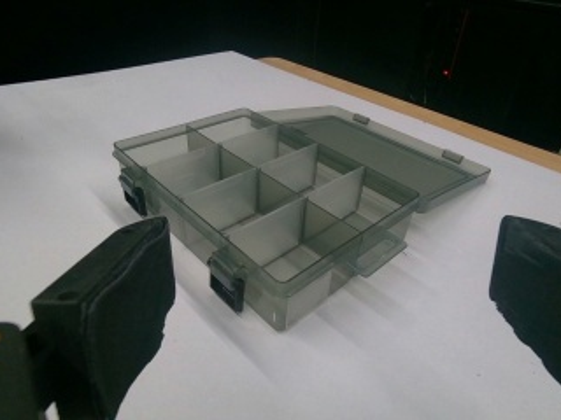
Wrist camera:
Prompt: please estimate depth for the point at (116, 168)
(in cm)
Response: 34.8cm, roughly.

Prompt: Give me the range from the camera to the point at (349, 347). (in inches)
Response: Approximately 8.1in.

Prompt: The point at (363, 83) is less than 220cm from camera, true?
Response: yes

